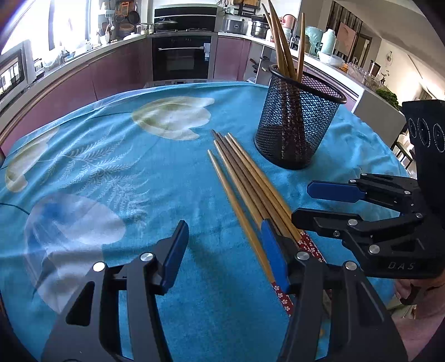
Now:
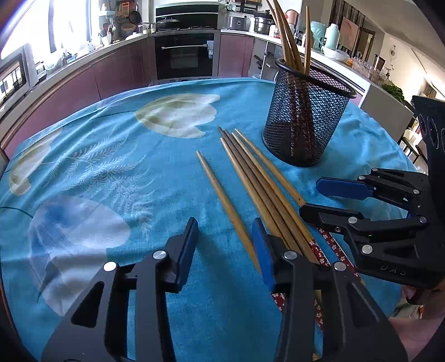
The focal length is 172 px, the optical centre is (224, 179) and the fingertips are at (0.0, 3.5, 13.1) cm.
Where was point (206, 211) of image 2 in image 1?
[199, 210]
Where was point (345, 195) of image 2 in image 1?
[337, 198]
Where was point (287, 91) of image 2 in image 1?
[279, 96]
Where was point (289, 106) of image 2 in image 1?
[281, 111]
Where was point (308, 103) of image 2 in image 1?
[299, 108]
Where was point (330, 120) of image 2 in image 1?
[320, 125]
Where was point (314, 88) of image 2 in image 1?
[305, 94]
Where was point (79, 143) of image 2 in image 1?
[76, 142]
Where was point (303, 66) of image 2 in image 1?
[296, 72]
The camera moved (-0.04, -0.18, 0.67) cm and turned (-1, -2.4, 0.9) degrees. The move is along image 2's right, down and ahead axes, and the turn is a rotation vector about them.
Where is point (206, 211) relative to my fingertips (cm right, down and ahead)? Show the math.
Match in image 1: (199, 210)
Lens distortion: small
Corrected for the turn = (199, 210) rotated by (1, 2.4, -0.9) degrees = (207, 207)
Disparity in y = 207 − 211 = -4 px, too small to triangulate
Depth ≈ 13.8 cm
Right of the camera = (x − centre x) × depth / focal length = (206 − 224) × 13.8 / 172 = -1.4 cm
Down from the camera = (y − centre y) × depth / focal length = (211 − 179) × 13.8 / 172 = 2.6 cm
From the fingertips = (right, down, depth) − fingertips = (-1.4, 2.6, 13.8) − (0.0, 3.5, 13.1) = (-1.4, -0.9, 0.7) cm
Between the fingers? maybe
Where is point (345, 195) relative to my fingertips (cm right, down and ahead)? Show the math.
Match in image 1: (337, 198)
Lens distortion: too large to triangulate
Depth ≈ 13.6 cm
Right of the camera ≈ 11.8 cm
Down from the camera ≈ 1.5 cm
From the fingertips = (right, down, depth) − fingertips = (11.8, 1.5, 13.6) − (0.0, 3.5, 13.1) = (11.8, -2.0, 0.5) cm
Between the fingers? no
